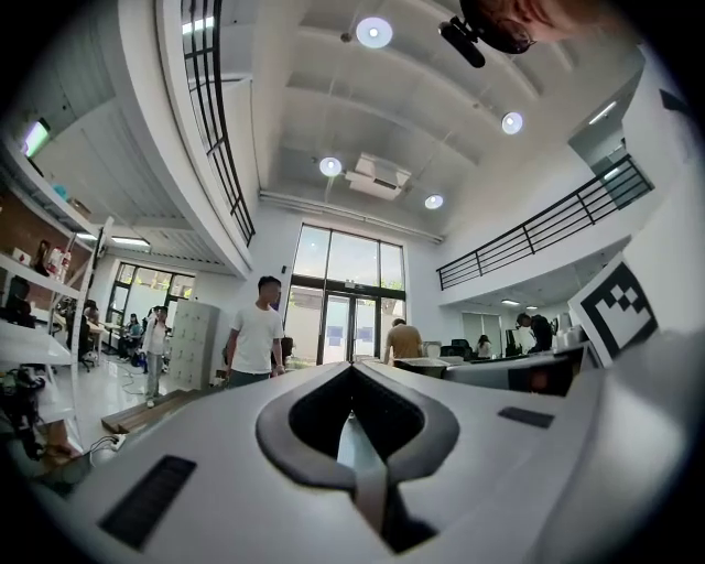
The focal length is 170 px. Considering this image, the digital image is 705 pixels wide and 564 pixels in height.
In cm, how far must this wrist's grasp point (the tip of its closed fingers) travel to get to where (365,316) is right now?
475.2

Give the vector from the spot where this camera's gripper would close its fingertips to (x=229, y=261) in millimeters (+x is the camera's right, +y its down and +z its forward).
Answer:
(-2285, -416, 2651)

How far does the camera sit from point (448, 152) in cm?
366.1

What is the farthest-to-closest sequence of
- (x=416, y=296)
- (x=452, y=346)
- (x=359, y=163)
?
(x=416, y=296) > (x=359, y=163) > (x=452, y=346)

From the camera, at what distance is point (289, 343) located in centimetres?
328.2

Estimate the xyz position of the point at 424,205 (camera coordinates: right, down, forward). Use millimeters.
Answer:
(2768, -2794, 5577)

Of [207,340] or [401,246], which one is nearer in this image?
[207,340]

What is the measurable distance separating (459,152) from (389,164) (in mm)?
2269

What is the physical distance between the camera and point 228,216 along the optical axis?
7.131ft

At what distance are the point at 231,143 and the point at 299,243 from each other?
9.911ft

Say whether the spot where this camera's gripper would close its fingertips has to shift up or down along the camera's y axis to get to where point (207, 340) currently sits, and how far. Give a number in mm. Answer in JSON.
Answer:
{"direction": "down", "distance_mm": 1215}

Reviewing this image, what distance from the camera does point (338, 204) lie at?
16.366ft

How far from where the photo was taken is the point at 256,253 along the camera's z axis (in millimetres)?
3987

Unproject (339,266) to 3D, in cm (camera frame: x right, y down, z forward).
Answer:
(-30.0, -43.8, 493.8)

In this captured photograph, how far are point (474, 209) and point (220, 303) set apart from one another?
294.30 inches

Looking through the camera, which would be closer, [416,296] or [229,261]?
[229,261]

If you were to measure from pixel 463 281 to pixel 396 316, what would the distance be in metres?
2.35

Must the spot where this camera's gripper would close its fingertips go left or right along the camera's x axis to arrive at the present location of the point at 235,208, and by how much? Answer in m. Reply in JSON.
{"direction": "left", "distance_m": 2.261}

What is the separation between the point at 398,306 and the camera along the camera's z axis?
16.823 feet

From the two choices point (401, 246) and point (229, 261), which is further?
point (401, 246)

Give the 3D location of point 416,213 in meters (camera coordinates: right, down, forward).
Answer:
(2.596, -2.622, 5.952)

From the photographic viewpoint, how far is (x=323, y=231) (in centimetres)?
510.9

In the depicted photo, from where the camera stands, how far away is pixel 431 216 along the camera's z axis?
6059mm

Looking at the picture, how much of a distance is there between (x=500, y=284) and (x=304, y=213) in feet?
19.04

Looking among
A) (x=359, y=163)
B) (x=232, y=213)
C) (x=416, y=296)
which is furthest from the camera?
(x=416, y=296)

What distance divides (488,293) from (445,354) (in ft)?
10.95

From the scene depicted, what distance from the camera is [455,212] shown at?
4.98m
